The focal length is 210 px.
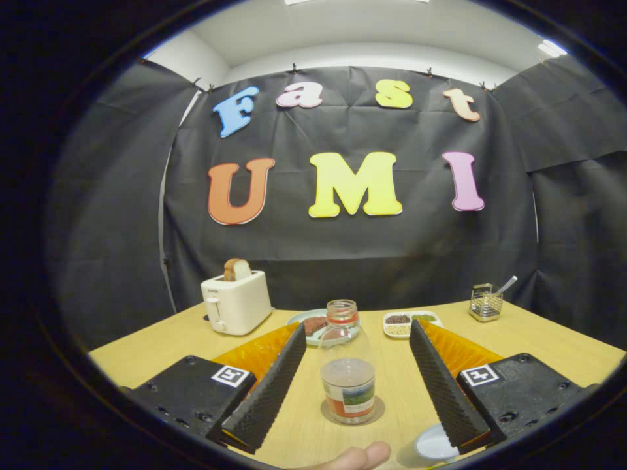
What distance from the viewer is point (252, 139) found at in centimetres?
84.4

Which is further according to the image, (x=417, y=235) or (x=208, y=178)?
(x=208, y=178)

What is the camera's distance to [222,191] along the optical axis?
0.84 m

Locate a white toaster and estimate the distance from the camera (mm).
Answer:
(236, 303), 489 mm

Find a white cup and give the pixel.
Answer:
(434, 445)

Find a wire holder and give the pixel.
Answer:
[486, 301]

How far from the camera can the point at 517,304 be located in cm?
58.1

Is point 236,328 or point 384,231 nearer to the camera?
point 236,328

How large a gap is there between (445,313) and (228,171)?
3.469 ft

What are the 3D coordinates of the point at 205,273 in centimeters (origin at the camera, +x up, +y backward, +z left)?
(-18.5, -82.7, 48.8)

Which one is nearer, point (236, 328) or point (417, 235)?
point (236, 328)

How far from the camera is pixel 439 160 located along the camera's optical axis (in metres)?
0.70

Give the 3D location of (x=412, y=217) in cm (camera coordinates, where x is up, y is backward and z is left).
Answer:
(7.8, -71.3, -36.1)

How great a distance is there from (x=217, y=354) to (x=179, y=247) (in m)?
0.67

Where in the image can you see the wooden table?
(533, 339)

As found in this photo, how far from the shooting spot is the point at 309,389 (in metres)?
0.25

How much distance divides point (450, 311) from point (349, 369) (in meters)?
0.58

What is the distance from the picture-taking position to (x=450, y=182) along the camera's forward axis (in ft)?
2.24

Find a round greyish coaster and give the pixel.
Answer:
[379, 412]

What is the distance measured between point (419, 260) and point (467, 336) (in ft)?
1.31

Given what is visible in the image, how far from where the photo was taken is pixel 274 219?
31.42 inches

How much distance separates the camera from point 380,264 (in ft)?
2.37
